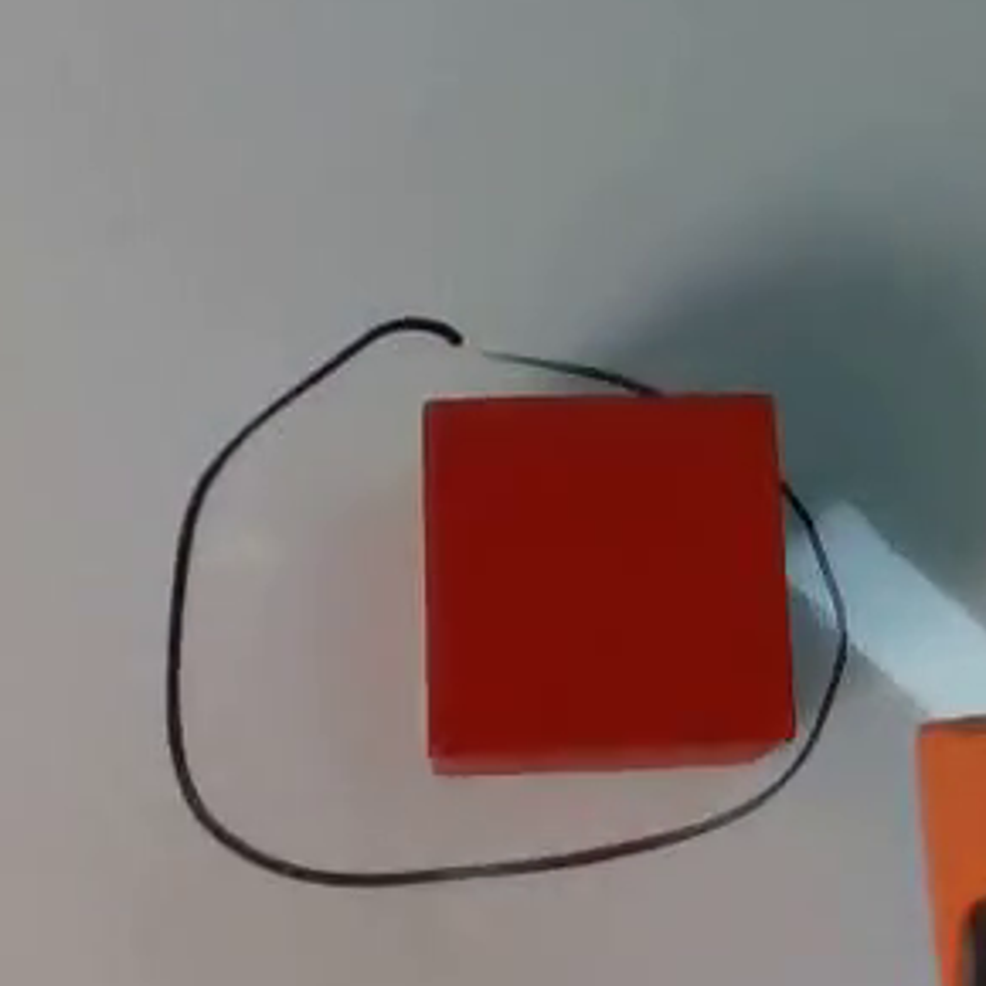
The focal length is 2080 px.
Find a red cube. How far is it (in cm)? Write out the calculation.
Location: (606, 630)
Edge pixels: (602, 399), (611, 766)
Size in pixels = √((611 − 602)² + (766 − 399)²) = 367 px
True size ≈ 4.9 cm
Distance = focal length × true size / size in pixels = 2080 × 4.9 / 367 = 27.8 cm
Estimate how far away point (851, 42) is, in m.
0.370
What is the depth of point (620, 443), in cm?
28.0
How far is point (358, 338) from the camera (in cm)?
34.4
